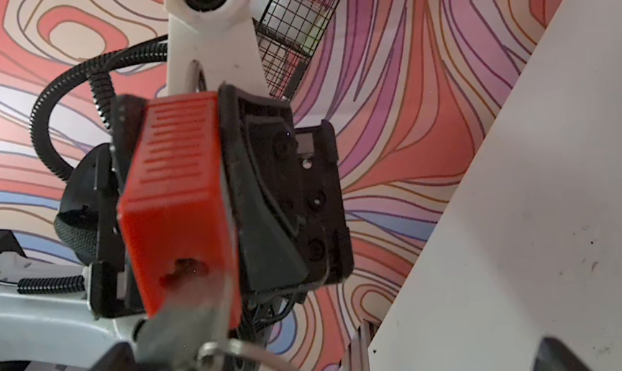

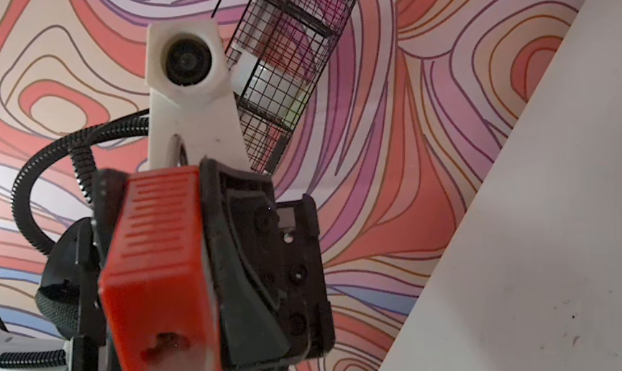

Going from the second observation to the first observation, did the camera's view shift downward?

yes

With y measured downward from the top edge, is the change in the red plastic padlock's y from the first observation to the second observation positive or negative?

positive

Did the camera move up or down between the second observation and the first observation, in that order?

down

